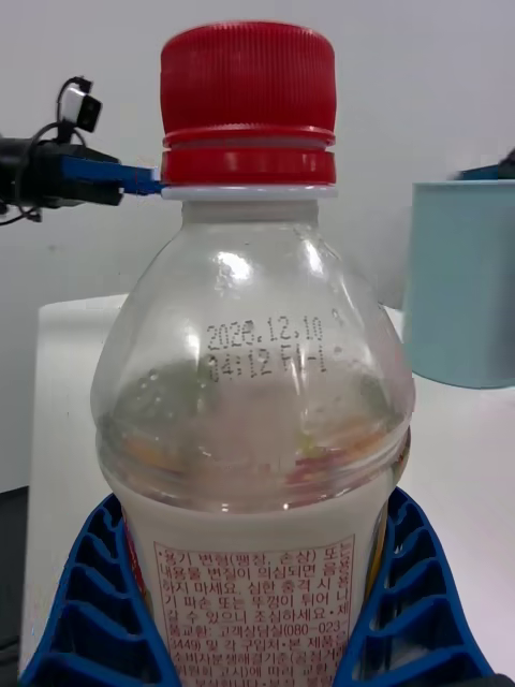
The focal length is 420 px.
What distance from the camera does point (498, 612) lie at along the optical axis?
229mm

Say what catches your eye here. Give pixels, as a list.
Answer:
- PET bottle (252,429)
- ridged red screw cap (248,101)

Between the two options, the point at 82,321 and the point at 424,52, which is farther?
the point at 424,52

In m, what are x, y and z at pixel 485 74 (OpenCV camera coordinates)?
(1.002, -1.174, 1.794)

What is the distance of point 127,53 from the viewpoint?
1194 millimetres

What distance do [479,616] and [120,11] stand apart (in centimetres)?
149.6

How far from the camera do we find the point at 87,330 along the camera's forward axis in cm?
71.0

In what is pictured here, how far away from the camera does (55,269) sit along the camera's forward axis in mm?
1285

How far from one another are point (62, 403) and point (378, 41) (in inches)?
68.78

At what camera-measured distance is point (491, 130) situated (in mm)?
1909

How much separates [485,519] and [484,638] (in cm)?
9.2

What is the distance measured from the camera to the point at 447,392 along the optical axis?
1.539ft

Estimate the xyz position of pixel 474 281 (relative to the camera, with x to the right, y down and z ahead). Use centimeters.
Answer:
(23.1, -6.8, 43.7)

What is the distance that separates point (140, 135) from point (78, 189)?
882mm

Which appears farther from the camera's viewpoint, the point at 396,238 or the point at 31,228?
the point at 396,238

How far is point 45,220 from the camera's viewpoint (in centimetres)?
122.6

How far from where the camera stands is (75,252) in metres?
1.294

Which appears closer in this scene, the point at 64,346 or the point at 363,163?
the point at 64,346
